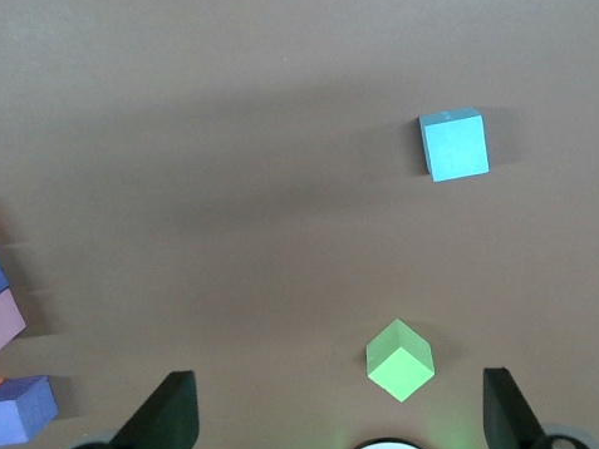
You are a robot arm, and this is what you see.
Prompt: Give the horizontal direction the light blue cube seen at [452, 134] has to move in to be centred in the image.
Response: Left.

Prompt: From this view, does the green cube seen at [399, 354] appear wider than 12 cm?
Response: No.

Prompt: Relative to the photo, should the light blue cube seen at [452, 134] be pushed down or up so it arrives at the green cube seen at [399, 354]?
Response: Down.

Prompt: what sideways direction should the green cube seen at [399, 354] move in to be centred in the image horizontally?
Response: Left.

